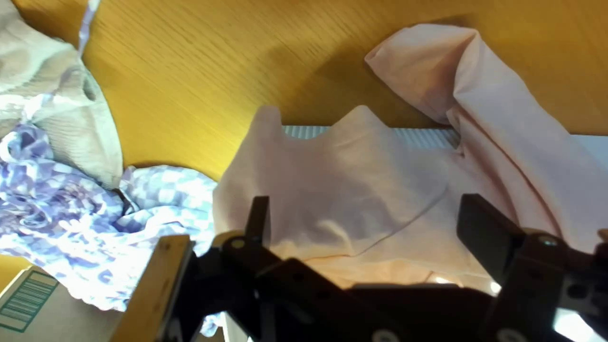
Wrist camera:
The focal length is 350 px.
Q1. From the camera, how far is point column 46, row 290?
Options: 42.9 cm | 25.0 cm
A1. 42.9 cm

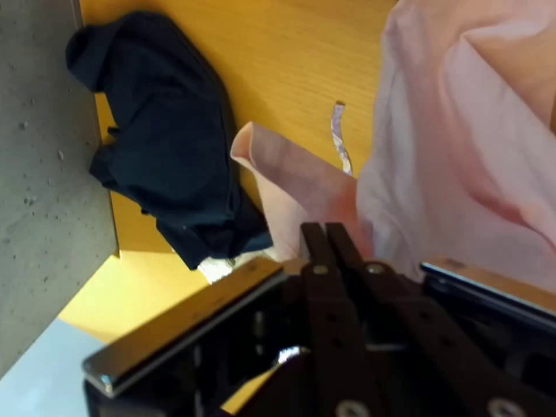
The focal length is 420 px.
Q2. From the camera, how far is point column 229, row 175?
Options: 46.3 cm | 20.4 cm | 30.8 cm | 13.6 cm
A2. 46.3 cm

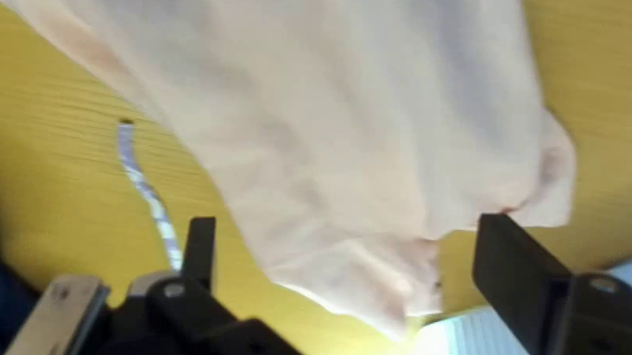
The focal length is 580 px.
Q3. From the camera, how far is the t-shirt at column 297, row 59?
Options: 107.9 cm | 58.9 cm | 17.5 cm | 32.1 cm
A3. 32.1 cm

